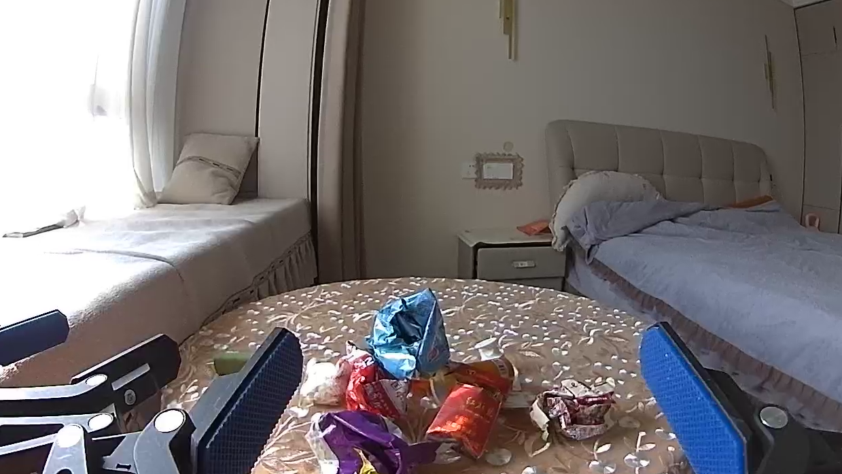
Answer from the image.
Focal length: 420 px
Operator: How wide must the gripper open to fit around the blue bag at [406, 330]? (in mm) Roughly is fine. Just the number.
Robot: 79
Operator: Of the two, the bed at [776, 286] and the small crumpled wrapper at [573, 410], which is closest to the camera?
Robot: small crumpled wrapper
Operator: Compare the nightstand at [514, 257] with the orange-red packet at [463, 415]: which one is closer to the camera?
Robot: orange-red packet
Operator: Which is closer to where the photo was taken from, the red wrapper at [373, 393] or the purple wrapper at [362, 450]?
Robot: purple wrapper
